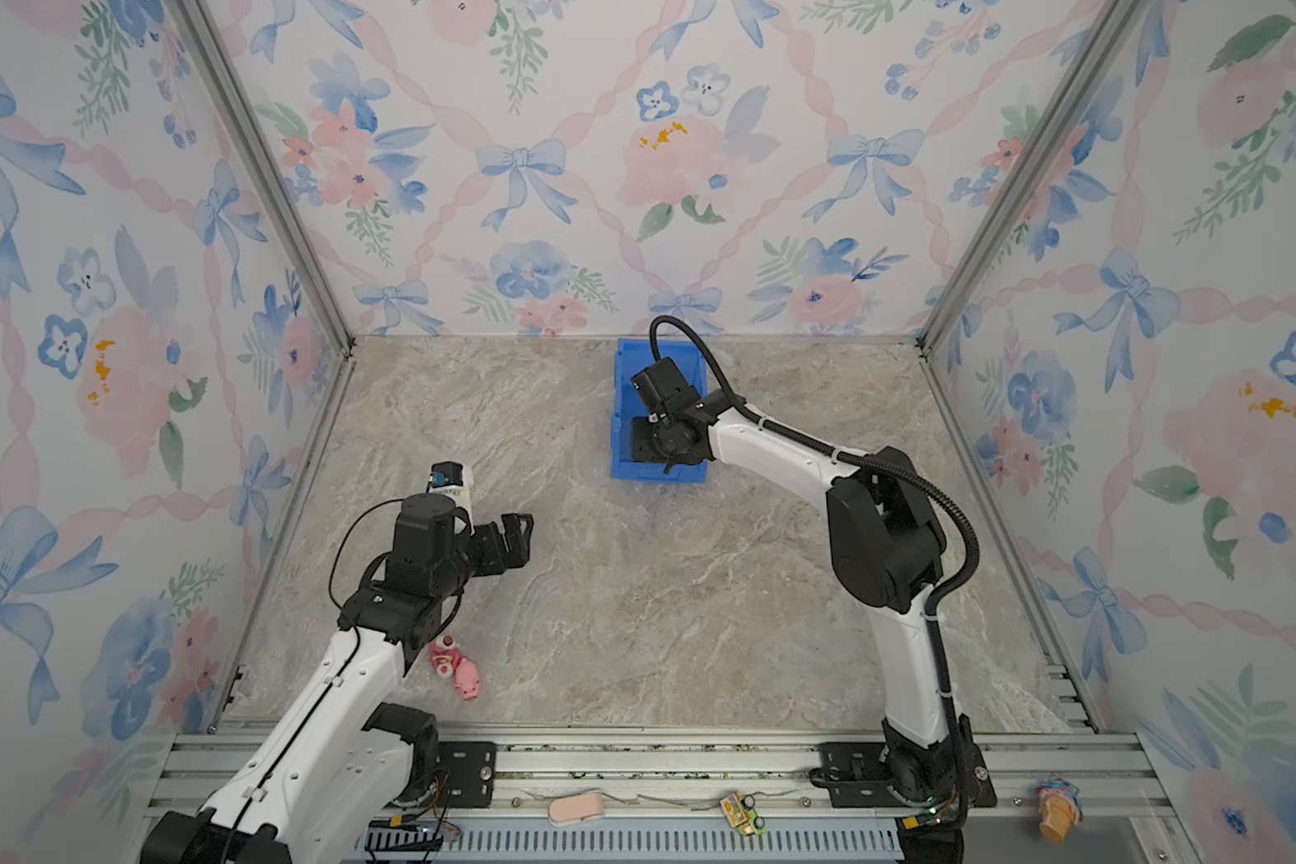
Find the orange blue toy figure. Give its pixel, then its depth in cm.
(1060, 803), 71.1 cm
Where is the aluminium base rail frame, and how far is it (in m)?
(565, 795), 0.730 m
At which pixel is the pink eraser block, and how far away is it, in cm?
(570, 807), 71.4 cm
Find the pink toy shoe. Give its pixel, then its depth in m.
(444, 656), 0.806 m
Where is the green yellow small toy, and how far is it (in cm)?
(739, 810), 71.1 cm
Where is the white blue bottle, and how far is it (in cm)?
(448, 477), 74.2 cm
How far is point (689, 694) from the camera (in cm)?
81.8
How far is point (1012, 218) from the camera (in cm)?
100.2
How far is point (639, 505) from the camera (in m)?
0.996
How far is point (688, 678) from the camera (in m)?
0.834
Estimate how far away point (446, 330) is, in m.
1.255
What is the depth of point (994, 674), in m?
0.833
